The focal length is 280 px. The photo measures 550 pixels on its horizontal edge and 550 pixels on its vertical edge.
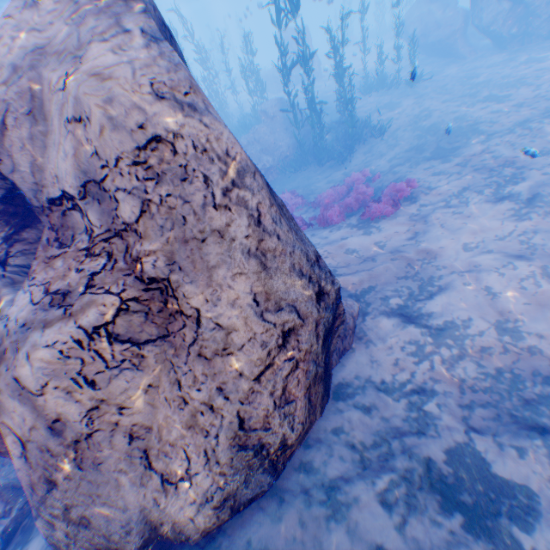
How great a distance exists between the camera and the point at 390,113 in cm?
1620

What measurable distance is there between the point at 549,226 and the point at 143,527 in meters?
10.1

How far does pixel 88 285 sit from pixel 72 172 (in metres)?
1.24

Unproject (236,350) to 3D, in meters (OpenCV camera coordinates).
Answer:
(-0.39, 0.76, 2.78)

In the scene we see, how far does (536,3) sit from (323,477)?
1015 inches

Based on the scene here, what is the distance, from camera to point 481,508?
3.46 metres

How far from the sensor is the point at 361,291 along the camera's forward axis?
23.0 feet

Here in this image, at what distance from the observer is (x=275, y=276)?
291 cm

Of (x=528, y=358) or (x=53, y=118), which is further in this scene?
(x=528, y=358)

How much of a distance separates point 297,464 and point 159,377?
2.26 m

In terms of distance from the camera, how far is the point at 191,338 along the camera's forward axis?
112 inches

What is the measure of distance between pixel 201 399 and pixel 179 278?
4.18 feet

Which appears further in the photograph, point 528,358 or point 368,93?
point 368,93

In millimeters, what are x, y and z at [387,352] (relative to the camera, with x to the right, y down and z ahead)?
(2275, 1578, 5578)

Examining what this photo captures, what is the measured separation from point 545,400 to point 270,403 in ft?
15.7

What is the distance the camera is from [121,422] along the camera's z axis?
2.89 m

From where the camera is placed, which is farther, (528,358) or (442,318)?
(442,318)

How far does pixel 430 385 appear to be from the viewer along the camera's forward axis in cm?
495

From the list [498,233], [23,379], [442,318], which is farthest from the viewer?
[498,233]

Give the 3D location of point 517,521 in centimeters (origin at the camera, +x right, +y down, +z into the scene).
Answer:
(298, 303, 338)

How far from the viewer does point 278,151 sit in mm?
17547

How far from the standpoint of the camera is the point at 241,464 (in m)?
3.00

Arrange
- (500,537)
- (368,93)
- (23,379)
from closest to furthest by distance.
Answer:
(23,379) → (500,537) → (368,93)
